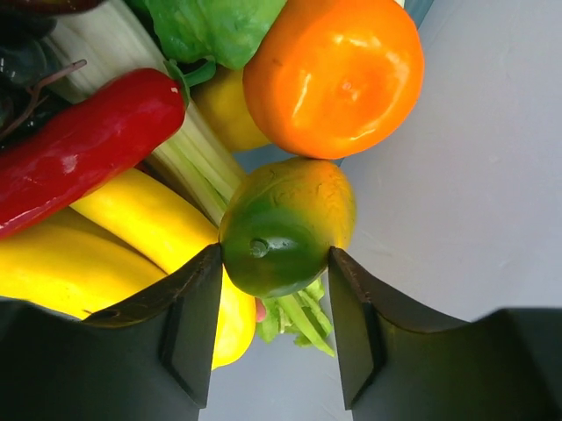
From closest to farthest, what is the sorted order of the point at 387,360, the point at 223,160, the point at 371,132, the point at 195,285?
the point at 387,360 < the point at 195,285 < the point at 371,132 < the point at 223,160

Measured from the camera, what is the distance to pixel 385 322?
0.067 m

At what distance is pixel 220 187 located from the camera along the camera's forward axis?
7.89 inches

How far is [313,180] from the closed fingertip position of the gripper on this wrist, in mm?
36

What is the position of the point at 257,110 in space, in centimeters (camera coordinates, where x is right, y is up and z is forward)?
(-1.1, 4.5, 15.4)

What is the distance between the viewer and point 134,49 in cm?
14.2

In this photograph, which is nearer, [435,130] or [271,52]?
[271,52]

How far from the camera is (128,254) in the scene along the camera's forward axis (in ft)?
0.538

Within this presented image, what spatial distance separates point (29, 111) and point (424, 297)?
241mm

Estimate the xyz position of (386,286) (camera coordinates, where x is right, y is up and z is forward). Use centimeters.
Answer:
(2.9, -2.1, 9.5)

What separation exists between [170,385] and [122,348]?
0.029m

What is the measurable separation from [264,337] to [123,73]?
0.697ft

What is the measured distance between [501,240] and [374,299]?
0.165m

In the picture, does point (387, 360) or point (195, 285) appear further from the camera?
point (195, 285)

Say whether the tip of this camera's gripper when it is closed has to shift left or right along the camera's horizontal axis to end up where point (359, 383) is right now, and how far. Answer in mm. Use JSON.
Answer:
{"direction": "right", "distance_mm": 23}

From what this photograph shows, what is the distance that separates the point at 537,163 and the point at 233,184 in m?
0.177

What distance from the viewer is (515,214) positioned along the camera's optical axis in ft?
0.664

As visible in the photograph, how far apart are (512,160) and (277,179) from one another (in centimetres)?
15.2

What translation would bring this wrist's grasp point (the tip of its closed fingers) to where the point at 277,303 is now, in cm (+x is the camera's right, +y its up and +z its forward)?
(-0.1, -5.2, 10.7)

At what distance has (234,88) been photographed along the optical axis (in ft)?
0.605

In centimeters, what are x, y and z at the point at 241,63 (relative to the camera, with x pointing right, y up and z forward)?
(-1.6, 5.9, 13.7)

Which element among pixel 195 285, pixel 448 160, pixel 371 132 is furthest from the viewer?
pixel 448 160

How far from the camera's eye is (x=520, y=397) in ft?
0.113

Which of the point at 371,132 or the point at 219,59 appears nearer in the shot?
the point at 219,59

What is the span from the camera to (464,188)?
22.0cm

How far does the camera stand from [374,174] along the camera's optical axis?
0.258 metres

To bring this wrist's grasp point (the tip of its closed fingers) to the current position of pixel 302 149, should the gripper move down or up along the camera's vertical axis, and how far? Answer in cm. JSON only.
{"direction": "up", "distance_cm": 4.7}
